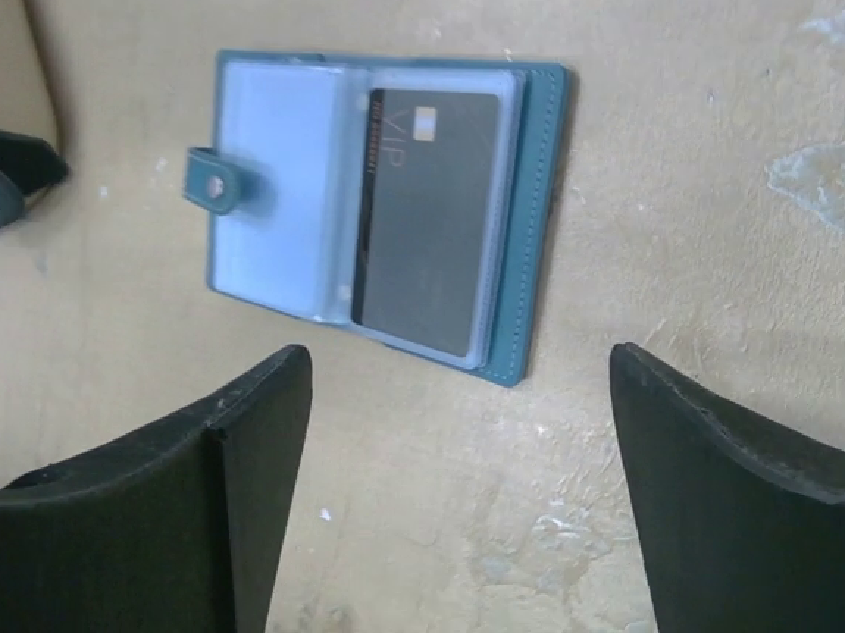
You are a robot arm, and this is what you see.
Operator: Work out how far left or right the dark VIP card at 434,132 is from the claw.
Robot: 0.9 centimetres to the left
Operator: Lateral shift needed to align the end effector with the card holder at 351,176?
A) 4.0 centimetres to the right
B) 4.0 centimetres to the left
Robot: B
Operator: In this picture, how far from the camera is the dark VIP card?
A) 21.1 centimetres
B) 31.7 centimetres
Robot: A
